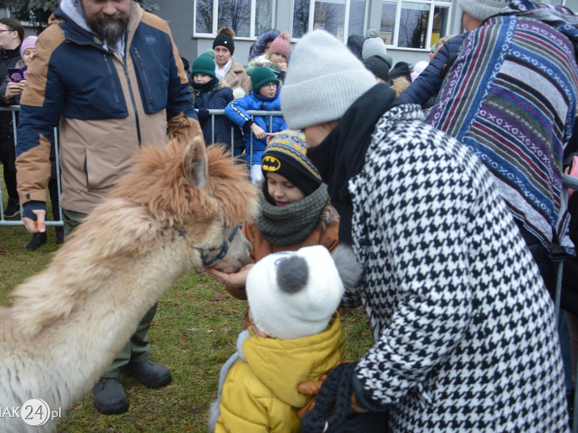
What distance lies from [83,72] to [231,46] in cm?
652

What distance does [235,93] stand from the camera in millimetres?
7516

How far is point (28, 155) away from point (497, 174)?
8.99 ft

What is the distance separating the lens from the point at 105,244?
197 cm

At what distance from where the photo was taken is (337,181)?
167 cm

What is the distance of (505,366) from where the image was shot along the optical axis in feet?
5.04

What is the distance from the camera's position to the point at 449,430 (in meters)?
1.59

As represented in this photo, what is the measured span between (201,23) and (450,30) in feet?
30.9

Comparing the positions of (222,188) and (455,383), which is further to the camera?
(222,188)

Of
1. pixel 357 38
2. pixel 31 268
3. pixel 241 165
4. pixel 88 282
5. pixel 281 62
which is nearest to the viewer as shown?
pixel 88 282

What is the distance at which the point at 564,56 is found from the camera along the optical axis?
2.04 m

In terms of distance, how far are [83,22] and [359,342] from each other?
328 cm

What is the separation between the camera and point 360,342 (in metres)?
4.35

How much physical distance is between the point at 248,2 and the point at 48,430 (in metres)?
17.6

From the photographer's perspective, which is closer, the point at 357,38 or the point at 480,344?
the point at 480,344

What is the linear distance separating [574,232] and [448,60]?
2297 mm

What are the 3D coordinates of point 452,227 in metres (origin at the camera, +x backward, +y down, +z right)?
(-1.41, 0.03, 0.47)

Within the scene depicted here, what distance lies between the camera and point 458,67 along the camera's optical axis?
2211mm

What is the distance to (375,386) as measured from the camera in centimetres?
153

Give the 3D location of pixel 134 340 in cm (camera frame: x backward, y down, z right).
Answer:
(-353, 90, -113)

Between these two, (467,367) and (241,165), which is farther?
(241,165)

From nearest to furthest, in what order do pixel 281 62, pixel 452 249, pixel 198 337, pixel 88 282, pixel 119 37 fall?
pixel 452 249
pixel 88 282
pixel 119 37
pixel 198 337
pixel 281 62

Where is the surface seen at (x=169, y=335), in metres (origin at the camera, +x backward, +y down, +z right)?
(-4.46, 1.10, -1.10)
